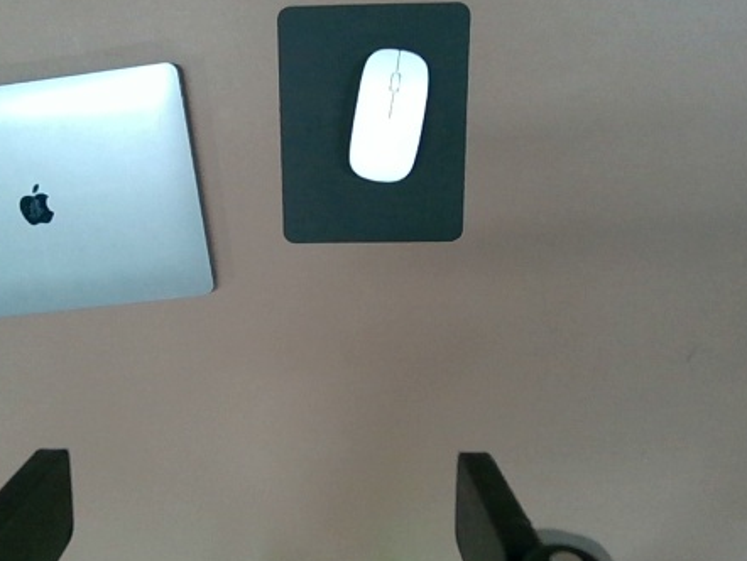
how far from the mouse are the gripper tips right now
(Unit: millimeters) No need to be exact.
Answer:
433
